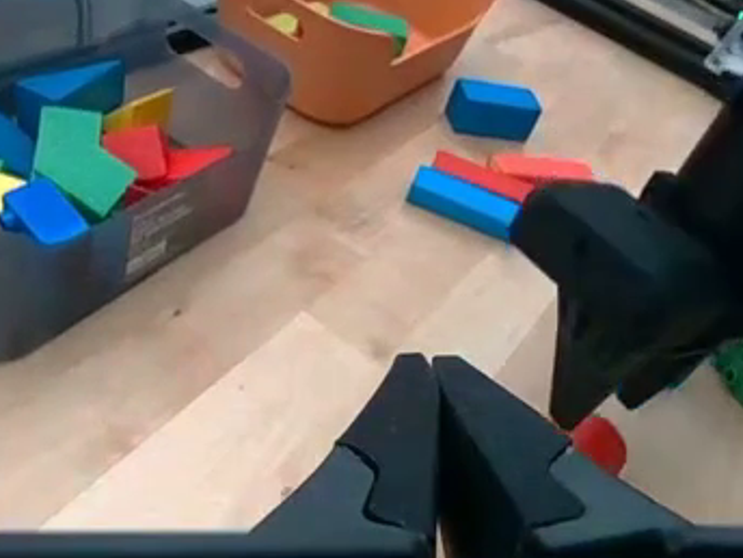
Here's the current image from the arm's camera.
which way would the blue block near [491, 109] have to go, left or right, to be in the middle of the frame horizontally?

left

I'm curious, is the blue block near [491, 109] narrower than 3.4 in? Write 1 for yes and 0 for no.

1

